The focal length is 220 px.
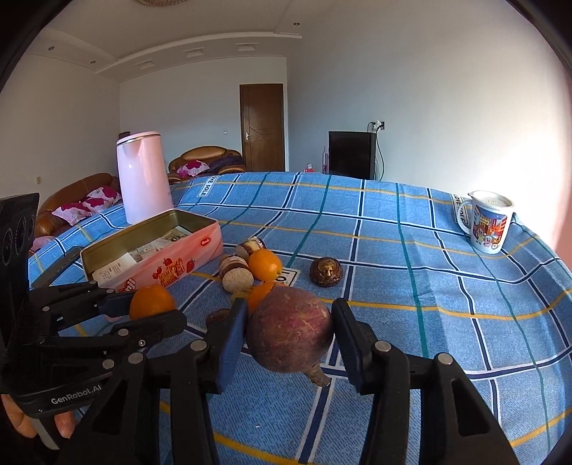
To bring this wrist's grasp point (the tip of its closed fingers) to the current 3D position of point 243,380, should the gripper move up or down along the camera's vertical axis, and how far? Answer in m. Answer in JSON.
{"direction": "down", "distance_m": 0.064}

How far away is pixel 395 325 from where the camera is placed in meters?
0.179

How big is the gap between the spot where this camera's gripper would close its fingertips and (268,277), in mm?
114

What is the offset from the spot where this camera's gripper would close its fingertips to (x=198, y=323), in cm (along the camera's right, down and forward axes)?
(-8.7, 3.7, 6.0)

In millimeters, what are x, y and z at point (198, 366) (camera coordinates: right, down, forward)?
(-33, 44, 67)

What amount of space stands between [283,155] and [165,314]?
4.722 metres

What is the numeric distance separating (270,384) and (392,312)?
13.3 cm

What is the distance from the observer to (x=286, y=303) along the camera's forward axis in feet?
0.327

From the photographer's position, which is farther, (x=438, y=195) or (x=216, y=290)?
(x=438, y=195)

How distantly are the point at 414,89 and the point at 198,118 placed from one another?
3851 mm

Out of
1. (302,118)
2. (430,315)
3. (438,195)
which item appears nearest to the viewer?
(430,315)

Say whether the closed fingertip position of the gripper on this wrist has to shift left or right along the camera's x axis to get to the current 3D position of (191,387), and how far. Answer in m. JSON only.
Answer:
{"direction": "left", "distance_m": 0.031}

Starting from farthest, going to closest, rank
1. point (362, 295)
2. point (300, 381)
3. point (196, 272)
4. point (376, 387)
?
point (196, 272) > point (362, 295) > point (300, 381) > point (376, 387)

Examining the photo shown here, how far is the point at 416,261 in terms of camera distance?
0.267 m

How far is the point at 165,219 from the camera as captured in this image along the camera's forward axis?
14.20 inches

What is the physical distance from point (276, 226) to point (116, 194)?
3.167 metres

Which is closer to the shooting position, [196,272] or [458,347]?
[458,347]

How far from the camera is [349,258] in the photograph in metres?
0.289

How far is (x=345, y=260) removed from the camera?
0.285 metres

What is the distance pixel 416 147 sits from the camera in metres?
1.191

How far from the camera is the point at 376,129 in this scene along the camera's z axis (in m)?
1.500

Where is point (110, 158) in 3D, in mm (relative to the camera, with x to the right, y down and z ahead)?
(-3362, -1648, 2867)

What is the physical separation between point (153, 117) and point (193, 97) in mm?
895

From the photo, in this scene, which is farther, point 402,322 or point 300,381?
point 402,322

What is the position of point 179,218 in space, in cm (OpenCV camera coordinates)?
(-20.2, -5.1, 36.9)

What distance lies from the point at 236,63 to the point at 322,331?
4885mm

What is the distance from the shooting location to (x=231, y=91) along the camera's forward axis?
3.426 metres
